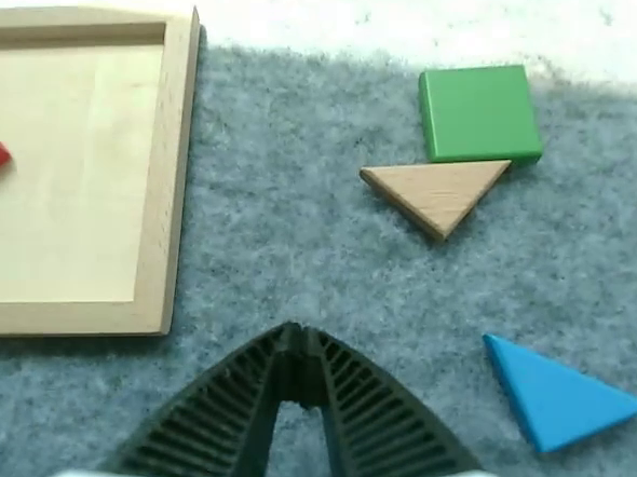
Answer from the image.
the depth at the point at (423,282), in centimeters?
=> I'd estimate 15.4 centimeters.
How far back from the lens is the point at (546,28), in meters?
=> About 0.179 meters.
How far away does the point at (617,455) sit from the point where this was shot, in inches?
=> About 5.3 inches from the camera.
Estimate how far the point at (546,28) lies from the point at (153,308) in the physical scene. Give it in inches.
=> 6.7 inches or so.
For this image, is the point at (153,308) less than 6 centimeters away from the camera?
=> No.
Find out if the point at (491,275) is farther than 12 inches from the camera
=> No.
